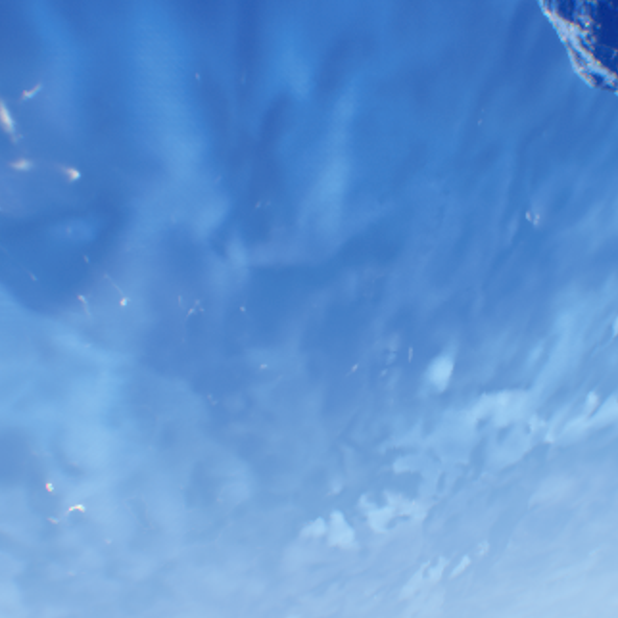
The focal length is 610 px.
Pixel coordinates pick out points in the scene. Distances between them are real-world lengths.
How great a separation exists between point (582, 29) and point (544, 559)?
24.9 meters

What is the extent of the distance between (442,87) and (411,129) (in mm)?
826

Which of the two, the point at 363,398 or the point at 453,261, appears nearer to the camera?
the point at 453,261

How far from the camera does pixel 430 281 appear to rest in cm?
1234

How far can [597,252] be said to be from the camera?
12592 mm

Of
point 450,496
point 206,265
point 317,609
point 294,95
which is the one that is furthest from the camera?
point 317,609

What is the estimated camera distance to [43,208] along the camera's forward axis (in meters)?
9.93

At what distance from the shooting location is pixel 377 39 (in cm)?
877

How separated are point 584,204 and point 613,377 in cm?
689

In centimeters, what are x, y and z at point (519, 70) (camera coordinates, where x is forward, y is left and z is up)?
(938, -340, 383)

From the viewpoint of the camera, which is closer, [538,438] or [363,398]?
[363,398]

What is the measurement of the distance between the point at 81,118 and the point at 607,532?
25389mm

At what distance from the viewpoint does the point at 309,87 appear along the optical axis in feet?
30.0

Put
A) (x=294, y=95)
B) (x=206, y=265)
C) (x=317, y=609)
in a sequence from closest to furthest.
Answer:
(x=294, y=95) < (x=206, y=265) < (x=317, y=609)

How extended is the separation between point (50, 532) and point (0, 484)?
2342 mm

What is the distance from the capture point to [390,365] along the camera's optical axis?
14004 millimetres

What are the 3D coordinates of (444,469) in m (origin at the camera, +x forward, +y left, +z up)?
(17.86, -4.11, -4.78)

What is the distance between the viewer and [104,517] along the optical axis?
16.0m

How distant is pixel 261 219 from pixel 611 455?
15708mm

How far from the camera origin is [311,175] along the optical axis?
1020cm

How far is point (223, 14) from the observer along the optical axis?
27.3 ft

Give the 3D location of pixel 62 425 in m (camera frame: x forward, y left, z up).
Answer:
(13.40, 4.77, -2.33)

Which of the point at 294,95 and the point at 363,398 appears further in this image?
the point at 363,398
